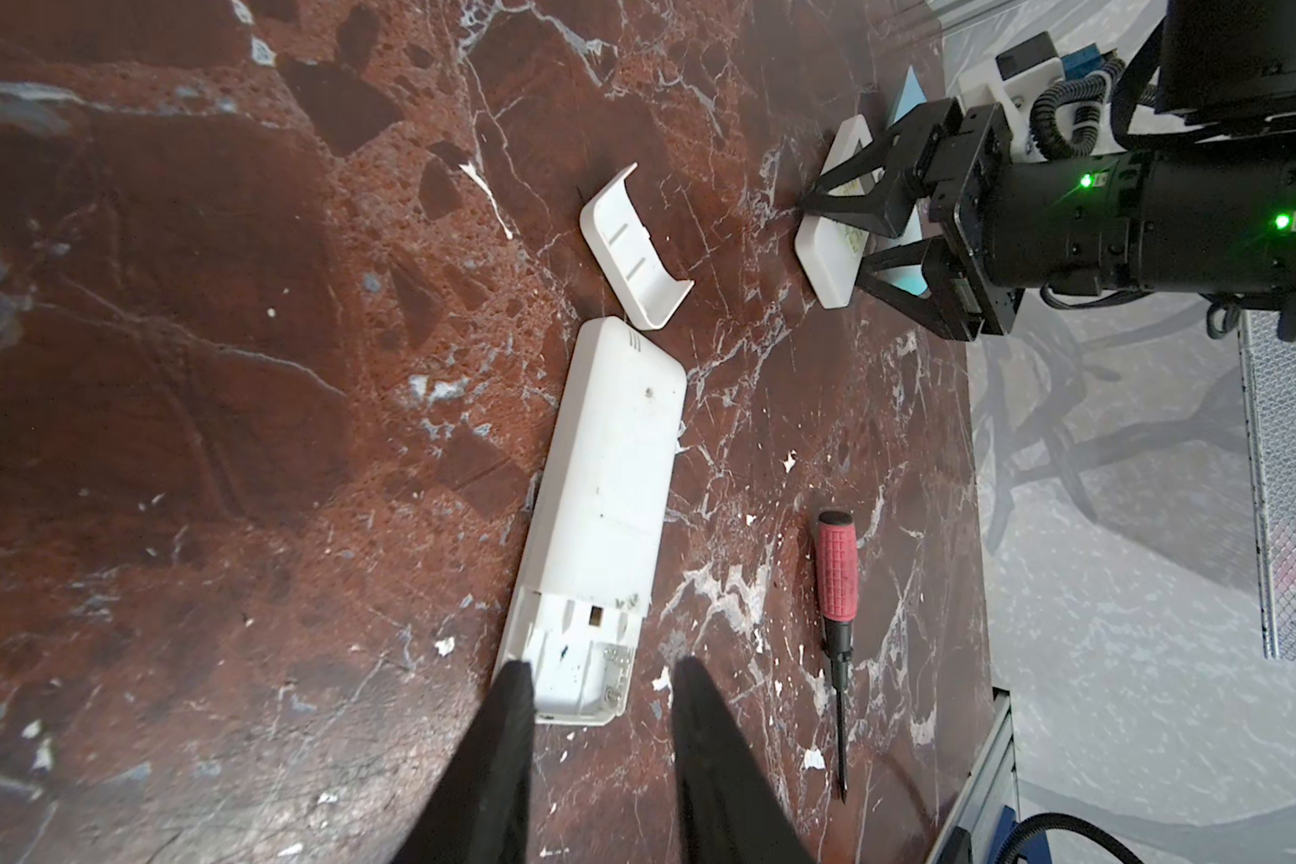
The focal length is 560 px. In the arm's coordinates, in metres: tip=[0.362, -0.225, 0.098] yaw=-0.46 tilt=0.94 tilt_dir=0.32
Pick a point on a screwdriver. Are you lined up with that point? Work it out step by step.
Screwdriver: pixel (839, 541)
Going straight down, the gripper lands at: (375, 603)
Error right in the picture ≈ 0.255 m
Error up in the picture ≈ -0.009 m (measured parallel to the ground, though from here the point appears above the landing spot)
Picture right, in the arm's axes = (cos(yaw), sin(yaw)) = (cos(-0.46), sin(-0.46)) = (0.896, -0.444)
Picture up, in the arm's axes = (-sin(yaw), cos(yaw)) = (0.444, 0.896)
Move = error right · picture right + error up · picture up = 0.255 · (0.896, -0.444) + (-0.009) · (0.444, 0.896) = (0.224, -0.121) m
Goal = tip + move = (0.362, -0.225) + (0.224, -0.121) = (0.586, -0.346) m
Length of the move = √(0.224² + (-0.121)²) = 0.255 m
Lined up (within 0.02 m)? 0.255 ≥ 0.02, so no
